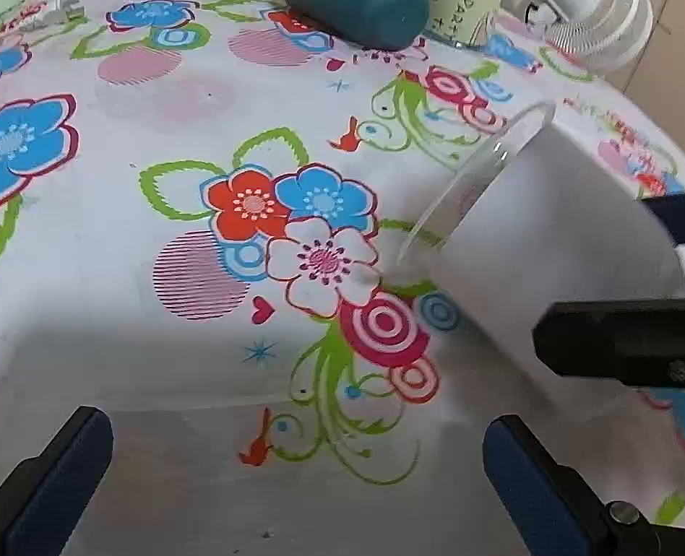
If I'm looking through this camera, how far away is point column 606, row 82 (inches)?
Approximately 14.0 inches.
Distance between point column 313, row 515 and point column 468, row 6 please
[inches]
Approximately 13.2 inches.
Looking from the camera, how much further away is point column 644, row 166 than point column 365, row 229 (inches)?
Approximately 3.5 inches.
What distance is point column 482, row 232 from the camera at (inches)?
Approximately 4.4 inches.
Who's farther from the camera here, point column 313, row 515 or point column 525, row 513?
Point column 313, row 515.
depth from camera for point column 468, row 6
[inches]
Approximately 11.0 inches.
